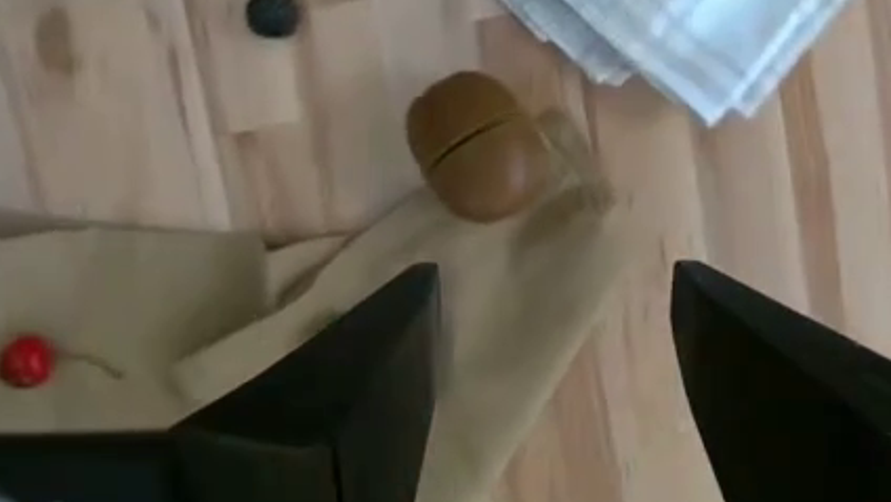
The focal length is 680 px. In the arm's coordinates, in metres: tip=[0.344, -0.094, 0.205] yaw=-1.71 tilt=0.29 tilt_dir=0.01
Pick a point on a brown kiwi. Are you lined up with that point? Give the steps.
Brown kiwi: at (478, 145)
Going straight down, the gripper lands at: (546, 185)
Gap right in the picture ≈ -0.028 m
Gap up in the picture ≈ 0.017 m
Picture right, in the arm's axes = (cos(yaw), sin(yaw)) = (cos(-1.71), sin(-1.71)) = (-0.139, -0.990)
Picture up, in the arm's axes = (-sin(yaw), cos(yaw)) = (0.990, -0.139)
Move = gap right * picture right + gap up * picture up = -0.028 * (-0.139, -0.990) + 0.017 * (0.990, -0.139) = (0.021, 0.025) m
Target = tip + move = (0.344, -0.094) + (0.021, 0.025) = (0.365, -0.069) m
Length of the move = sqrt(0.021^2 + 0.025^2) = 0.033 m
Lined up (within 0.02 m)? 0.033 >= 0.02, so no
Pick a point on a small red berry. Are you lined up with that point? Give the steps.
Small red berry: at (22, 360)
Going straight down, the gripper lands at: (546, 185)
Gap right in the picture ≈ -0.249 m
Gap up in the picture ≈ -0.086 m
Picture right, in the arm's axes = (cos(yaw), sin(yaw)) = (cos(-1.71), sin(-1.71)) = (-0.139, -0.990)
Picture up, in the arm's axes = (-sin(yaw), cos(yaw)) = (0.990, -0.139)
Move = gap right * picture right + gap up * picture up = -0.249 * (-0.139, -0.990) + (-0.086) * (0.990, -0.139) = (-0.051, 0.258) m
Target = tip + move = (0.344, -0.094) + (-0.051, 0.258) = (0.293, 0.164) m
Length of the move = sqrt((-0.051)^2 + 0.258^2) = 0.263 m
Lined up (within 0.02 m)? 0.263 >= 0.02, so no
